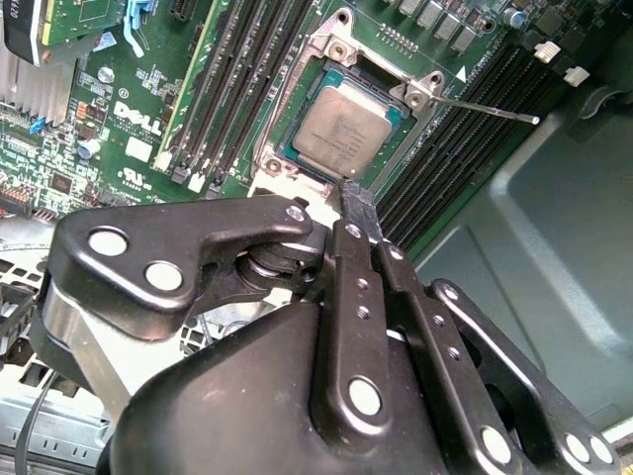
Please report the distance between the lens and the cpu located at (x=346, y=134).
roughly 20.9 cm
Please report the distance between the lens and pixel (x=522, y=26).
roughly 18.2 cm
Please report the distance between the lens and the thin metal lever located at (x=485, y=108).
roughly 16.1 cm
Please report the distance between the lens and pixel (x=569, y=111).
roughly 20.1 cm
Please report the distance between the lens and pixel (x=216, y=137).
roughly 21.5 cm
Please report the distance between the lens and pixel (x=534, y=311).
roughly 16.9 cm
